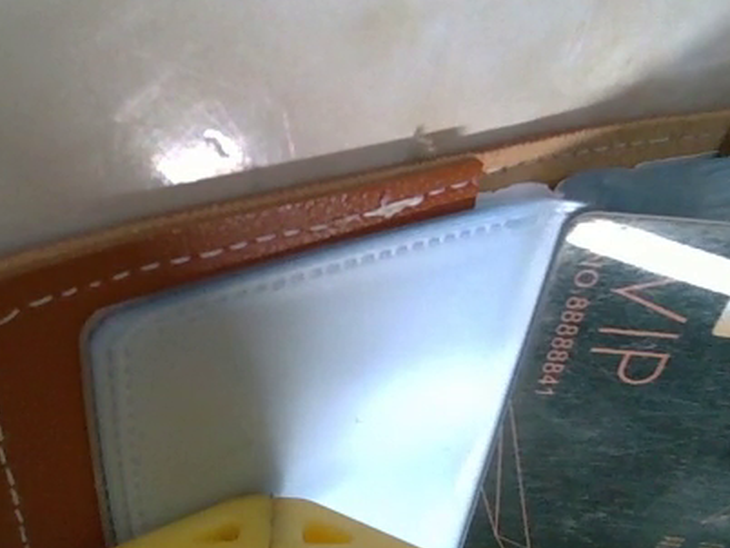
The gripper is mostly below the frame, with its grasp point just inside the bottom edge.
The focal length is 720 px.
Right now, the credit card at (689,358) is 61 mm from the gripper tips.
